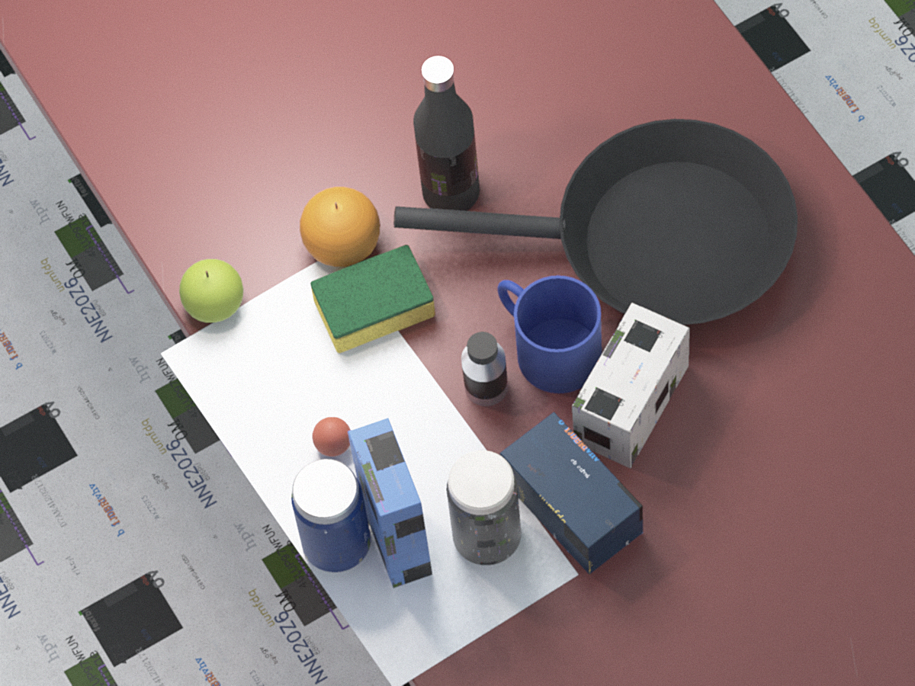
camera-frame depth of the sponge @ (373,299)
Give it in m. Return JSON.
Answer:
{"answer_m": 3.17}
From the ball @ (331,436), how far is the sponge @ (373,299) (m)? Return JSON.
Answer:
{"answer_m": 0.16}
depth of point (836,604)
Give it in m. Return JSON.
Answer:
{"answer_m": 3.03}
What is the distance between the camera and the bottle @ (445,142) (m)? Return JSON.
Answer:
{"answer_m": 3.13}
